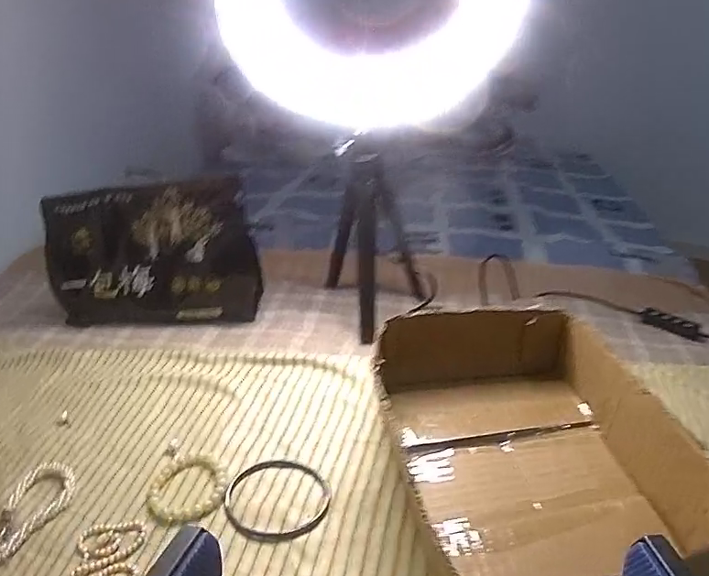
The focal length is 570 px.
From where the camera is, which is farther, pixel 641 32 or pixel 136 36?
pixel 641 32

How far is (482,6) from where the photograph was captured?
1.470ft

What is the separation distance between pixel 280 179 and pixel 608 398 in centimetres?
92.6

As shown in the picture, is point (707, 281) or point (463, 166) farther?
point (707, 281)

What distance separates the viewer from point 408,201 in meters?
1.040

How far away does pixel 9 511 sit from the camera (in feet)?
1.068

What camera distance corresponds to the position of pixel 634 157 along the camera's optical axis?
1.650 m

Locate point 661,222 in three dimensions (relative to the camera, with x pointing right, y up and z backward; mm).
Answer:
(1029, 256, -1711)

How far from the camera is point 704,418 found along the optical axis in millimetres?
399

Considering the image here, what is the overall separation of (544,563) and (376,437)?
16.0cm

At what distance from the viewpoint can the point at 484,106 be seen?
120.7 cm

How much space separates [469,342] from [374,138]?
0.223 metres

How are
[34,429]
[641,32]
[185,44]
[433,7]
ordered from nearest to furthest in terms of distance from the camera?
[34,429] → [433,7] → [185,44] → [641,32]

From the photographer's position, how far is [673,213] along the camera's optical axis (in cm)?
168.9

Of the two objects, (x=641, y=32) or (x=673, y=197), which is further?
(x=673, y=197)

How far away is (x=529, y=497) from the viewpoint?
0.337m

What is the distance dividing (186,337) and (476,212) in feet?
1.984

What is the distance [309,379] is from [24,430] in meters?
0.257

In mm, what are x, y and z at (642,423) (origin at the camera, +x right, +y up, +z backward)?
(197, -89, -343)

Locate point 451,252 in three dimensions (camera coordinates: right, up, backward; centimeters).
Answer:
(13.6, 5.2, -79.5)

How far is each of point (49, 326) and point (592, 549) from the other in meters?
0.588

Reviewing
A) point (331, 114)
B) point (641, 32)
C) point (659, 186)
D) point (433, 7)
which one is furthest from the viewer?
point (659, 186)

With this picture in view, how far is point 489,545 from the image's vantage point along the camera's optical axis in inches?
11.83
